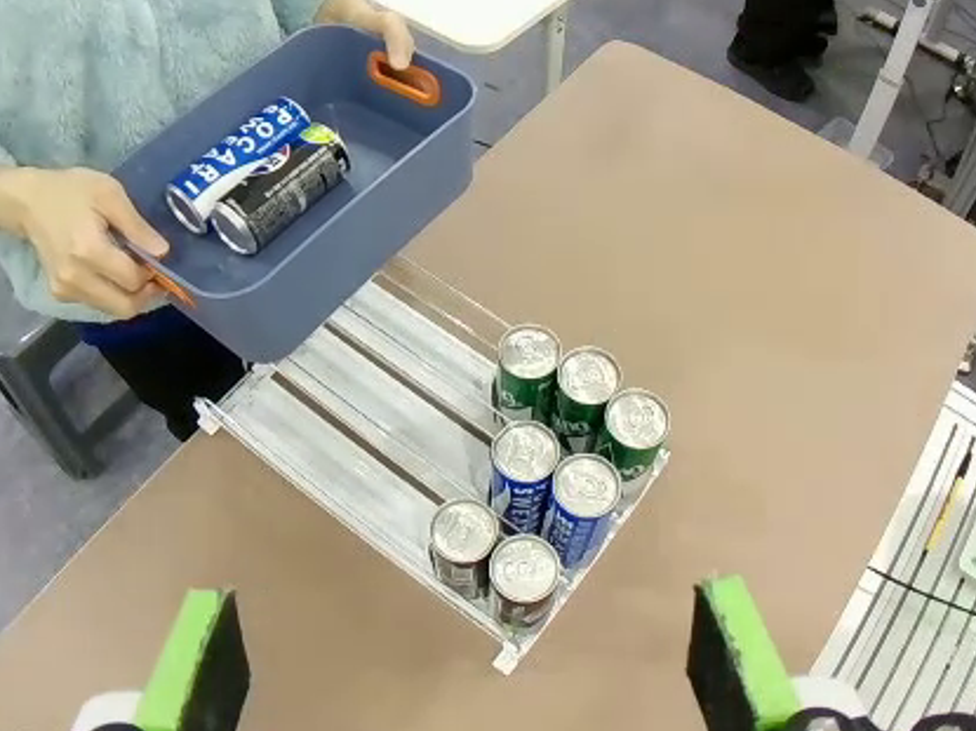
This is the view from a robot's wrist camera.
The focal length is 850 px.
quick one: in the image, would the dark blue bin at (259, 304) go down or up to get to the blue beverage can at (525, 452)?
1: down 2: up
1
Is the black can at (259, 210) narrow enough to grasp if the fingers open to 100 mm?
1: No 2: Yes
2
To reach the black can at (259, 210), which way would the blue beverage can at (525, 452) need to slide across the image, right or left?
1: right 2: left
2
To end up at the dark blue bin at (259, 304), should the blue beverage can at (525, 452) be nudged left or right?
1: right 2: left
2
